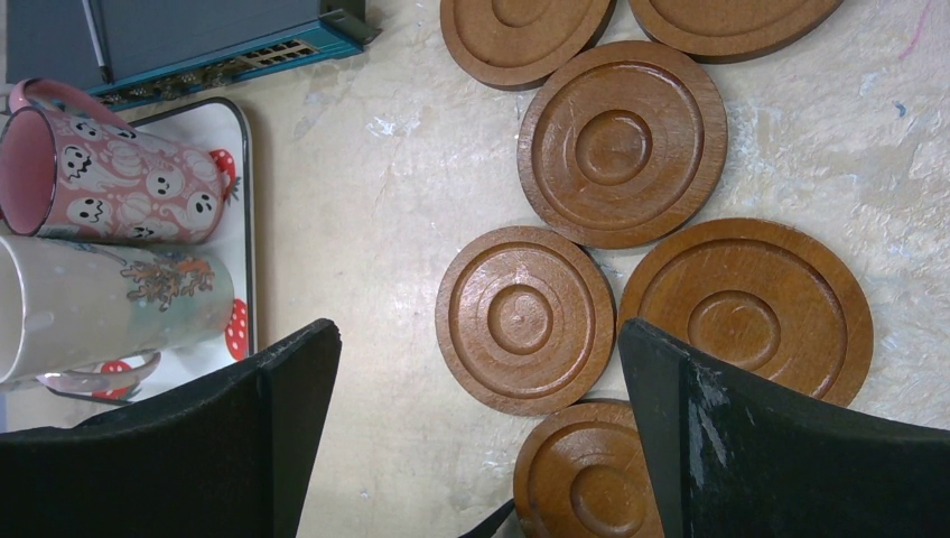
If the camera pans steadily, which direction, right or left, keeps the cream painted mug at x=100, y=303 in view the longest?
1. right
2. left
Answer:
2
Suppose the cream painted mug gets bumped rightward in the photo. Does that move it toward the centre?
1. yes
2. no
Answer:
1
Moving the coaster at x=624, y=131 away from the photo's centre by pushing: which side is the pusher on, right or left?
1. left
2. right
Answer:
1
